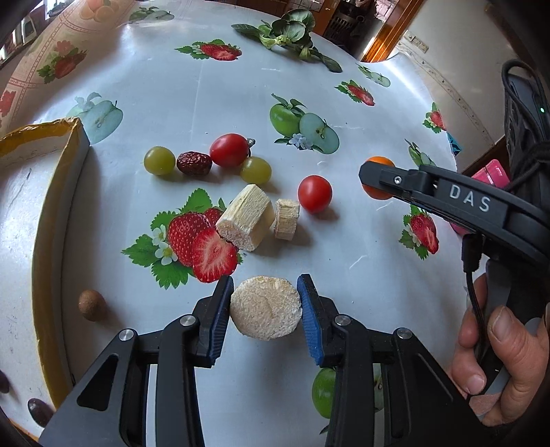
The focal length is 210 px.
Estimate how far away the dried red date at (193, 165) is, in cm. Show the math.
Real span ~ 2.0 cm
Opposite edges: (192, 176), (196, 151)
Span in the image = sqrt((196 - 192)**2 + (176 - 151)**2) = 25 px
Distance = focal length * real span / span in the image = 210 * 2.0 / 25 = 16.8 cm
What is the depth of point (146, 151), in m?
0.162
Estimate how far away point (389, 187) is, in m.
0.121
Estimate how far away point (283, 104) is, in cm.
22.2
